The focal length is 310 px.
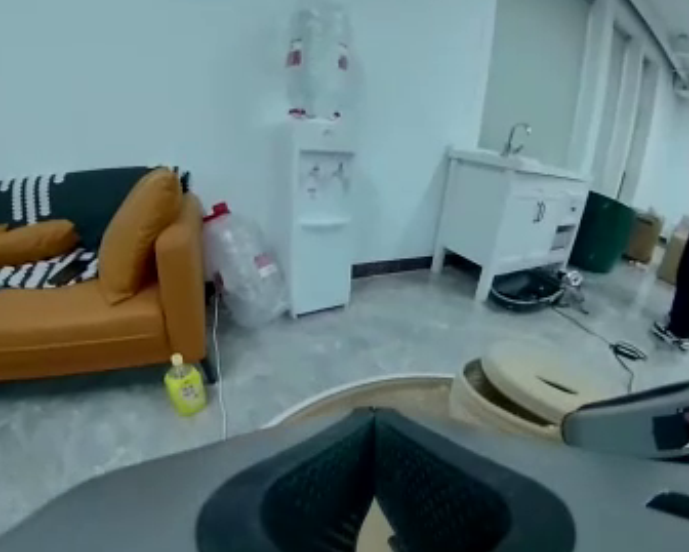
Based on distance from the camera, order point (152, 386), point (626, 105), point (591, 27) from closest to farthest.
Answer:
point (152, 386) → point (591, 27) → point (626, 105)

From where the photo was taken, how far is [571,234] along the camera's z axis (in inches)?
75.93

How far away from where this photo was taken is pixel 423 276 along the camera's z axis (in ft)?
6.58

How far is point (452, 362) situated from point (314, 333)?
1.993ft

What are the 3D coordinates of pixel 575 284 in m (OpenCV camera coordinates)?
(1.455, 0.068, 1.657)

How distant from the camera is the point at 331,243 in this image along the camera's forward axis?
137.2cm

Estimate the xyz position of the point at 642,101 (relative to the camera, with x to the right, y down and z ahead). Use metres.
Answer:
(3.938, -2.300, 2.663)

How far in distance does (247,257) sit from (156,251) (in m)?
0.50

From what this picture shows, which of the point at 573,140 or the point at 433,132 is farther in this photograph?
the point at 573,140

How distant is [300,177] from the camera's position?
119.6 centimetres

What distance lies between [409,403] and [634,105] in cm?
454.5

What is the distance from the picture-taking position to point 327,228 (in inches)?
52.47

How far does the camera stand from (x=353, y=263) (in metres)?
1.84

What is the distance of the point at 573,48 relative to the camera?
1.98 meters

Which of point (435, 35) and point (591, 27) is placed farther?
point (591, 27)

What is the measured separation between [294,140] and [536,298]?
158.7 cm

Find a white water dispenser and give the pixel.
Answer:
(320,237)

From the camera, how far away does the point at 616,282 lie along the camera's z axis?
211.5 cm
